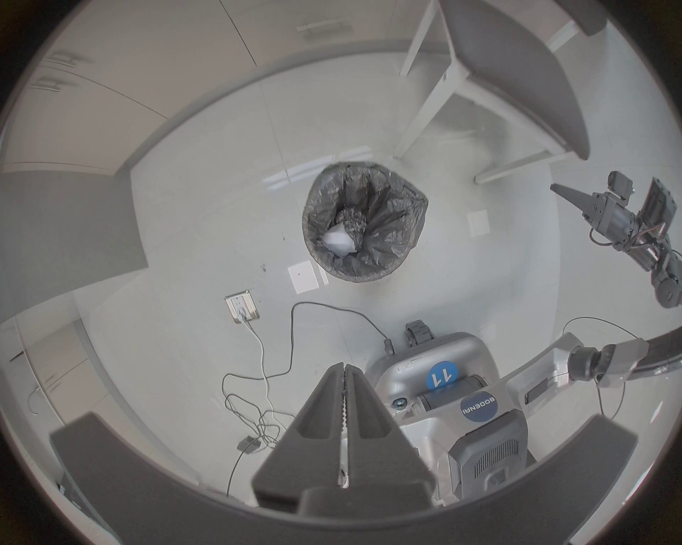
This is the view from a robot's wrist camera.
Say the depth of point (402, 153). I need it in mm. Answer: 501 millimeters.
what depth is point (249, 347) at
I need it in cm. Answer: 69.5 centimeters.
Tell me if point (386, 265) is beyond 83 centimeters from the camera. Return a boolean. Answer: False
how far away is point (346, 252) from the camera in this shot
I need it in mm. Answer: 461 millimeters.
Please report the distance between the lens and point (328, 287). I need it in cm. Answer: 64.4 centimeters.
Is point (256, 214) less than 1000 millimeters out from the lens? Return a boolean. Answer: True
